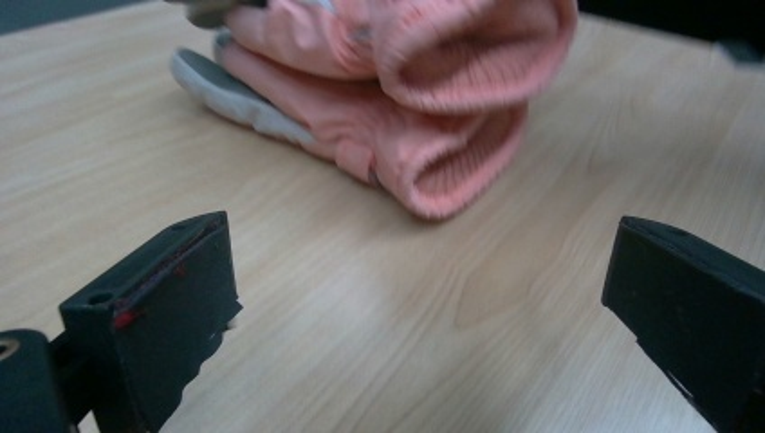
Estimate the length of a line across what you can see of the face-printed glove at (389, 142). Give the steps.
True size ≈ 18.5 cm
Opposite edges: (207, 105), (504, 166)
Size in the image = √((504 - 207)² + (166 - 105)²) = 303 px
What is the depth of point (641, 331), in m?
0.082
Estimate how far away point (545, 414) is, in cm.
12.7
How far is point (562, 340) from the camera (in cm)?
14.5
